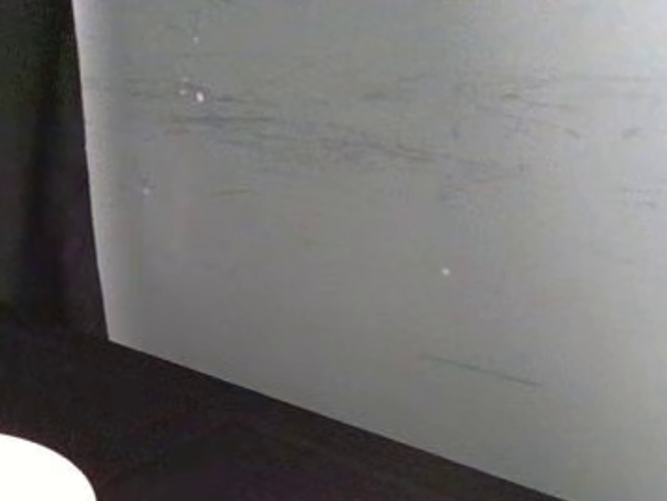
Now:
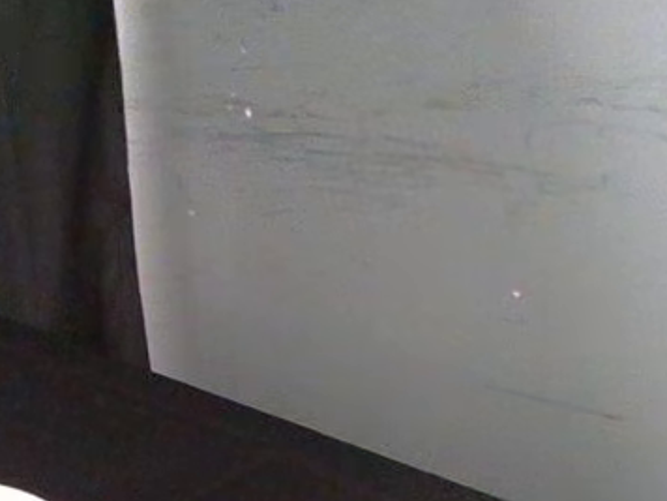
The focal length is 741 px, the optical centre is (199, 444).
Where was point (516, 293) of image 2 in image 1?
[445, 271]
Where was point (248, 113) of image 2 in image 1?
[200, 97]
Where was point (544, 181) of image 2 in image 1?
[470, 168]
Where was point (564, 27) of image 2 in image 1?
[487, 28]
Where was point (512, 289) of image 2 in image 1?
[442, 267]
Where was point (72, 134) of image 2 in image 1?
[31, 114]
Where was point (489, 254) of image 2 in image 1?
[423, 234]
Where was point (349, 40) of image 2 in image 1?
[295, 32]
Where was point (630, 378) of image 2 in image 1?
[546, 347]
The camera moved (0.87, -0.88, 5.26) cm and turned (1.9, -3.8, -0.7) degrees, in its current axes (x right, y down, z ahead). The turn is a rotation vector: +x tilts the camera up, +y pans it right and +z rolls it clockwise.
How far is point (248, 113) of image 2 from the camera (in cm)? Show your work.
Match in image 1: (200, 97)
Lens distortion: small
Without the rotation = (200, 97) rotated by (-1.9, 3.8, 0.7) degrees = (253, 126)
Shift in y = 126 - 113 = 13 px
Pixels from centre = 126 - 444 = -318 px
Depth = (focal length * move down - pixels from centre * move ahead) / shift = (741 * (-0.88) - (-318) * 5.26) / 13 = (-652.08 - (-1672.68)) / 13 = 1020.6 / 13 = 78.5 cm
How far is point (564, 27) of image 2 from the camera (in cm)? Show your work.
Match in image 1: (487, 28)
Lens distortion: small
Without the rotation = (487, 28) rotated by (-1.9, 3.8, 0.7) degrees = (544, 52)
Shift in y = 52 - 27 = 25 px
Pixels from centre = 52 - 444 = -392 px
Depth = (focal length * move down - pixels from centre * move ahead) / shift = (741 * (-0.88) - (-392) * 5.26) / 25 = (-652.08 - (-2061.92)) / 25 = 1409.84 / 25 = 56.4 cm
